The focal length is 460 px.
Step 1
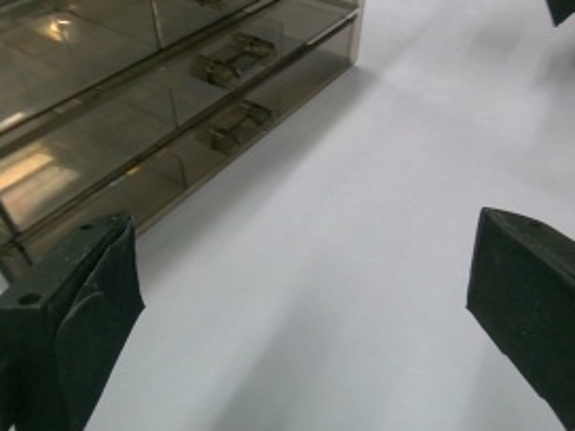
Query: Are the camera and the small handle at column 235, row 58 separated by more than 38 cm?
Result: no
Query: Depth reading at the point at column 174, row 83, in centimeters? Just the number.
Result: 17.2
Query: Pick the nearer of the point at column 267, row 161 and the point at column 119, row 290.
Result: point at column 119, row 290
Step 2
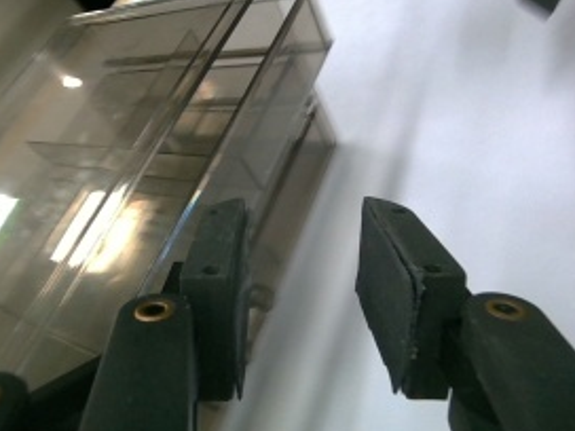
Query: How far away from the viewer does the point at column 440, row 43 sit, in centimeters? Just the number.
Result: 27.9
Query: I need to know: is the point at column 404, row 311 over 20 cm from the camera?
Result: no
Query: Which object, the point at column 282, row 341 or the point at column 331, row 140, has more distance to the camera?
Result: point at column 331, row 140
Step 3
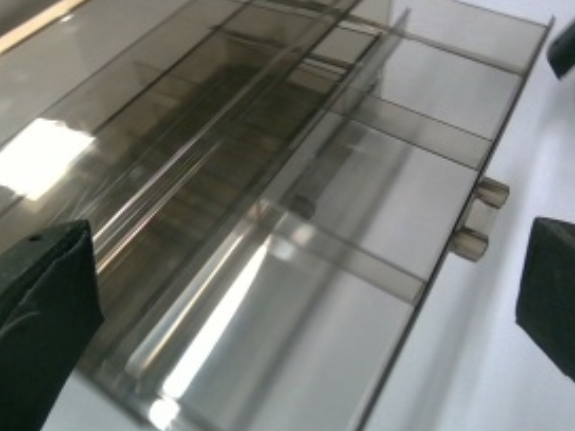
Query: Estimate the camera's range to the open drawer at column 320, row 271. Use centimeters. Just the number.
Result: 24.4
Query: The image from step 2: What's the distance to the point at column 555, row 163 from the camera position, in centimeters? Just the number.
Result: 21.0
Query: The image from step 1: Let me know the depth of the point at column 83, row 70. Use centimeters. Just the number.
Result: 13.9
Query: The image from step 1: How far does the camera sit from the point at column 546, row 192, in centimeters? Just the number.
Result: 22.4
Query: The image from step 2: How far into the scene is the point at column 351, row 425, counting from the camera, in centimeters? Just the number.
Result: 17.7
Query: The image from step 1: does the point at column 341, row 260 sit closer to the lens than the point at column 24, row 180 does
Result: no
